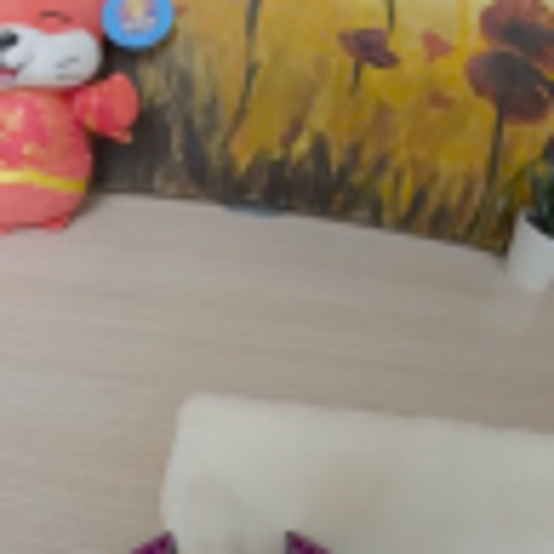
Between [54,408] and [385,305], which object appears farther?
[385,305]

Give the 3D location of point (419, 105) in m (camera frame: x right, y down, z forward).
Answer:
(0.115, -0.138, 0.372)

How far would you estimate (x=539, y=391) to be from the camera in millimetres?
295

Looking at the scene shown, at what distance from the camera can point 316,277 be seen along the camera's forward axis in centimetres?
35.1

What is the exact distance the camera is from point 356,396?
0.265m

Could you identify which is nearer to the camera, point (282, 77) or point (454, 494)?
point (454, 494)

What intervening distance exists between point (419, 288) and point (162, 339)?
0.194 metres

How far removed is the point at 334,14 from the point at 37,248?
0.922 ft

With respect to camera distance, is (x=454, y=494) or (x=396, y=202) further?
(x=396, y=202)

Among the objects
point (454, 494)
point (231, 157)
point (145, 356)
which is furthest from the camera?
point (231, 157)

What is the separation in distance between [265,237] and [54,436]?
22.3 centimetres

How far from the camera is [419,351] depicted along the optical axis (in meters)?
0.305

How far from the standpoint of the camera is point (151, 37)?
1.062 ft

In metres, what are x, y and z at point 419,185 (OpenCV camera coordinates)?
(0.119, -0.078, 0.401)

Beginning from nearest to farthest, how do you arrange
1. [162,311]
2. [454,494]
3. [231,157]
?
[454,494], [162,311], [231,157]

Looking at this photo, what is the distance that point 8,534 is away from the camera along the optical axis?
16.7cm

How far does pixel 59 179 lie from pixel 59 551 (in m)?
0.249

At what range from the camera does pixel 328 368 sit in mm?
280

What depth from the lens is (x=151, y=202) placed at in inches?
15.86

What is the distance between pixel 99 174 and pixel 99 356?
0.193 metres

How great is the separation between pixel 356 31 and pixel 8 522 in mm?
384

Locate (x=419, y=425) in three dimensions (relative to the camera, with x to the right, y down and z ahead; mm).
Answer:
(73, 72, 236)

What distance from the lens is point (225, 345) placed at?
0.281m
